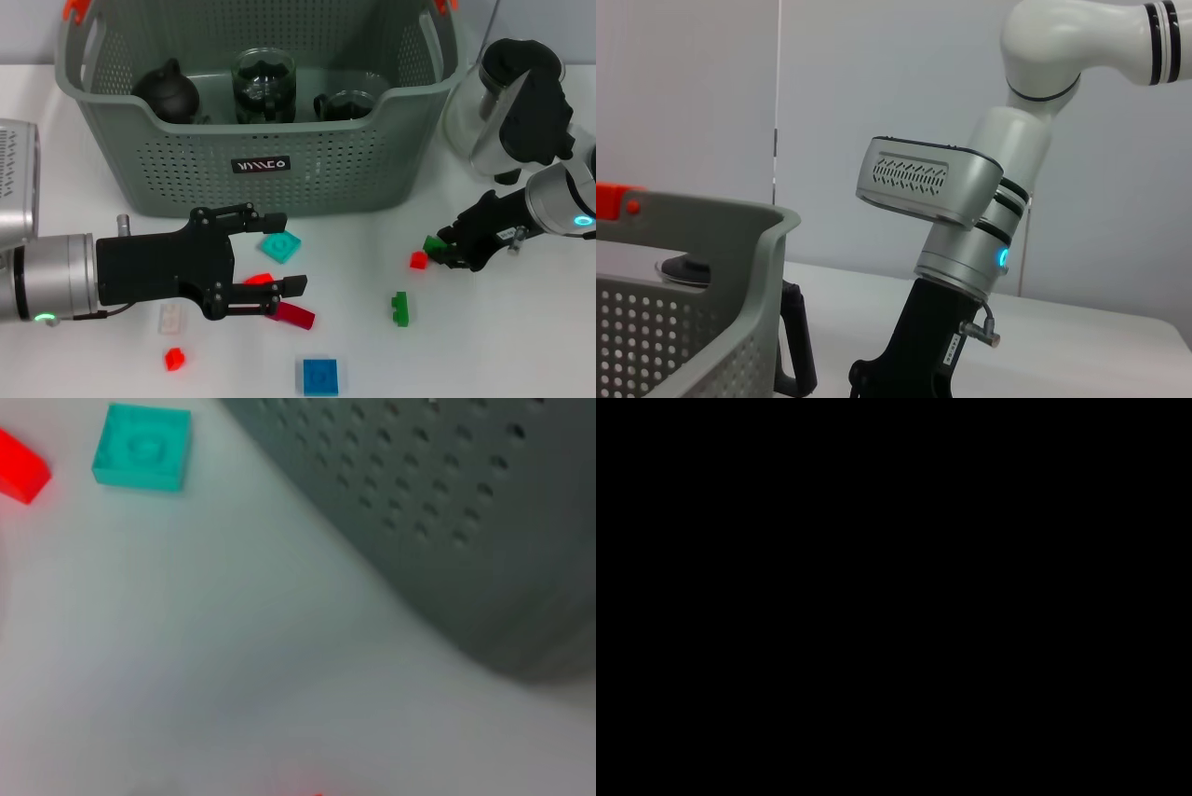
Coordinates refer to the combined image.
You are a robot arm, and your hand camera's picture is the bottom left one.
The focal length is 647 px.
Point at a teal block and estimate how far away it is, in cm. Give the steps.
Pixel: (142, 448)
Opposite edges: (138, 488), (146, 407)
Size in pixels = √((146 − 138)² + (488 − 407)²) = 81 px
Actual size ≈ 3.2 cm
Depth = focal length × actual size / size in pixels = 647 × 3.2 / 81 = 25.6 cm
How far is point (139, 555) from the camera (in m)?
0.23
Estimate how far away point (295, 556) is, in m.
0.23
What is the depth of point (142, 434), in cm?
24.5
